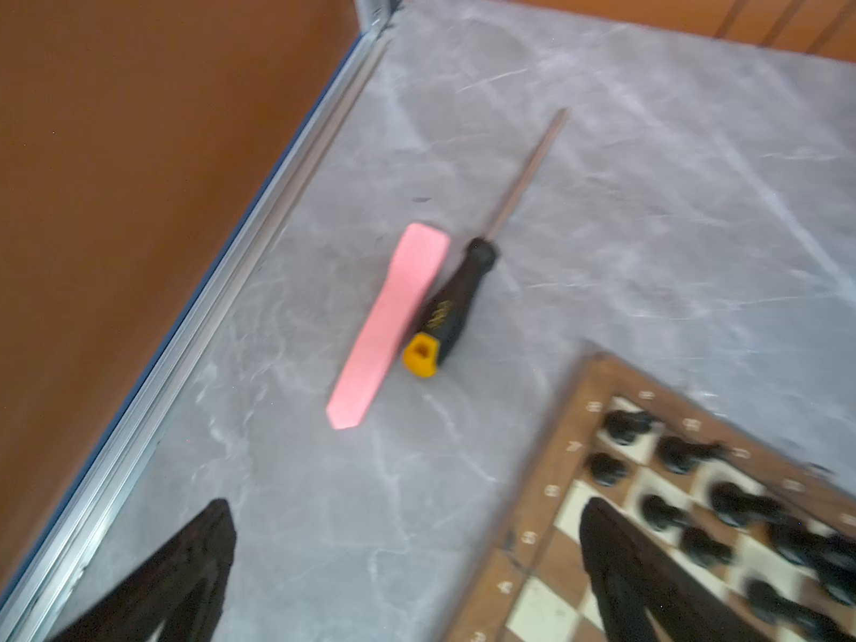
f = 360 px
How far should you strafe to line up with the square brown-and-cream chessboard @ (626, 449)?
A) left 0.121 meters
B) right 0.121 meters

B

With a tolerance of 0.01 meters, is the gripper pointed at the screwdriver?
A) Yes
B) No

B

Is the square brown-and-cream chessboard beyond where the jaws end up after a 0.12 meters advance along their pointing direction?
A) No
B) Yes

A

